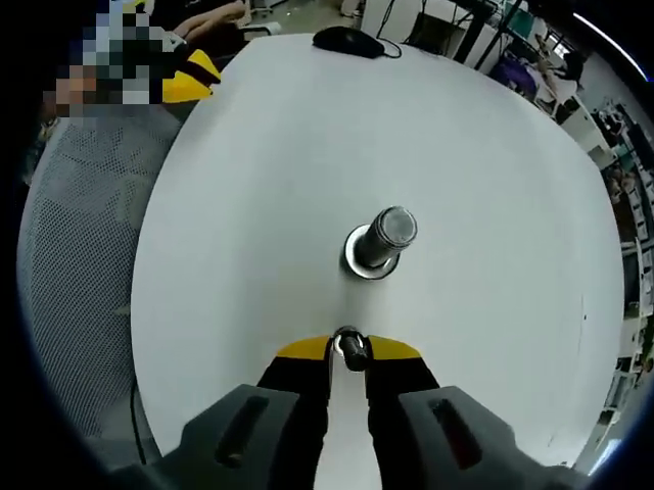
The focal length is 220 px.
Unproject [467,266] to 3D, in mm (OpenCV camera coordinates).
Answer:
(99, 19, 149)

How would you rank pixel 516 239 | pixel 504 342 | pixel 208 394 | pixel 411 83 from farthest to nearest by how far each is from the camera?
pixel 411 83 → pixel 516 239 → pixel 504 342 → pixel 208 394

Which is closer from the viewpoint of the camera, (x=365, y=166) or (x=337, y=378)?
(x=337, y=378)

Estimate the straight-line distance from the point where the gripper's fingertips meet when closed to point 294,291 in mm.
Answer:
48

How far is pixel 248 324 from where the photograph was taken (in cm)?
12.5

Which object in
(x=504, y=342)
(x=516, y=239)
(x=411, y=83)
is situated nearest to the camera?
(x=504, y=342)

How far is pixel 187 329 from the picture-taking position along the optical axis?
0.118 meters

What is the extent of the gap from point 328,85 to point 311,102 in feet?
0.127

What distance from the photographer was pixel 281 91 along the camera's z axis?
0.597 feet

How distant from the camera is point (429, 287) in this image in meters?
0.143

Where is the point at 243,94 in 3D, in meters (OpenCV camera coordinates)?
(-0.109, -0.165, 0.178)

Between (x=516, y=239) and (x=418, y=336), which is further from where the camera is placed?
(x=516, y=239)

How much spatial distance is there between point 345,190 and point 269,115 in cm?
11.0

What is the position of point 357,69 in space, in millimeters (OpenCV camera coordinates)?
(19, -216, 205)

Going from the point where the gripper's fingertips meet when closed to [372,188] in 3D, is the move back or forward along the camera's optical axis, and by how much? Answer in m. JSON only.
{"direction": "forward", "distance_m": 0.031}

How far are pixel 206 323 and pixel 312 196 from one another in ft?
0.391

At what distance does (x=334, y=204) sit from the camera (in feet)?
0.498

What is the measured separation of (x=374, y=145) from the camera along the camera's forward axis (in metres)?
0.170

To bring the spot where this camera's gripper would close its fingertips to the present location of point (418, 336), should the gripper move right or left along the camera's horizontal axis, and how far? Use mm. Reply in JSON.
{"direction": "right", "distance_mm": 42}

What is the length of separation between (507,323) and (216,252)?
9.67 inches

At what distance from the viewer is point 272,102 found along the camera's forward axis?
0.176 m

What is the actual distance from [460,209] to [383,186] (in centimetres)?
7.0

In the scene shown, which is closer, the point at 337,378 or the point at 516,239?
the point at 337,378

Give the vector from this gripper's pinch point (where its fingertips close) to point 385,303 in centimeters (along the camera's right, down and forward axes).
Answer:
(1.8, -1.5, 0.9)

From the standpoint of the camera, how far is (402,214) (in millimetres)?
80

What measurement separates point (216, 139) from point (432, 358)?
25.9cm

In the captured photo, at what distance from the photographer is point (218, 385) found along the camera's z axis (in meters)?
0.110
